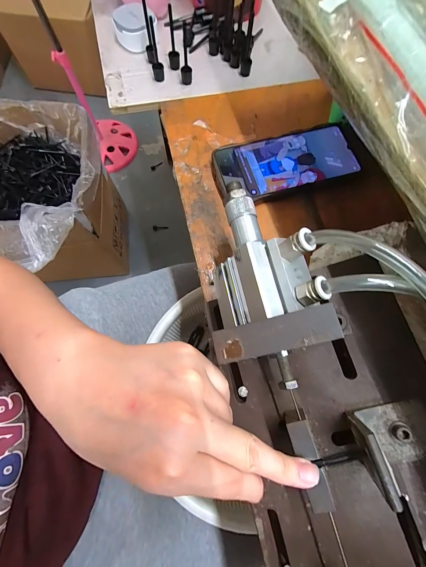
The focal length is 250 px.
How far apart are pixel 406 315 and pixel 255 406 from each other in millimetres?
140

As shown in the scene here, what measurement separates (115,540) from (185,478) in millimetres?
298

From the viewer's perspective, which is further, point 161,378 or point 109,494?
point 109,494

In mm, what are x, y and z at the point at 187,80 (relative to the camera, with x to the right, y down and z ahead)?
(-33, -267, 329)

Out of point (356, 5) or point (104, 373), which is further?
point (356, 5)

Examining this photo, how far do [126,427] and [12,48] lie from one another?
1693 millimetres

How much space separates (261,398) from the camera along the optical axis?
19.8 cm

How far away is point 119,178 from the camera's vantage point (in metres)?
1.13

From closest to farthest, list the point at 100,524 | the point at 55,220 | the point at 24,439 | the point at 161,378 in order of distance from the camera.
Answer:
the point at 161,378, the point at 24,439, the point at 100,524, the point at 55,220

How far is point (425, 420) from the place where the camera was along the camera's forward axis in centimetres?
16.5

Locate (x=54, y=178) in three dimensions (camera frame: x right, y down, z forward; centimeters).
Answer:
(-44.5, -29.5, 70.2)

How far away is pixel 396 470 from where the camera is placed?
6.59 inches

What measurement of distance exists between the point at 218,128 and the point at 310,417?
0.33 metres

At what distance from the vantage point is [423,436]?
164 mm

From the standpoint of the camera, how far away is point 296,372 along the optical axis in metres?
0.20

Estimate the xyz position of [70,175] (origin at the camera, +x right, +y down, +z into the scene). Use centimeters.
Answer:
(-40.6, -30.9, 71.5)

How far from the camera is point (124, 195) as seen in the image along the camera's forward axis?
1100mm

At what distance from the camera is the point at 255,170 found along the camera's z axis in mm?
283

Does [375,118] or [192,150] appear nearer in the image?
[375,118]

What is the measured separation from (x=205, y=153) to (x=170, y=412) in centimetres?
28.5

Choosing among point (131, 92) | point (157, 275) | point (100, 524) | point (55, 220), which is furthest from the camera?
point (55, 220)

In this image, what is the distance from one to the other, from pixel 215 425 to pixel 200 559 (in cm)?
35.8

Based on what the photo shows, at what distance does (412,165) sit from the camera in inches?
5.38
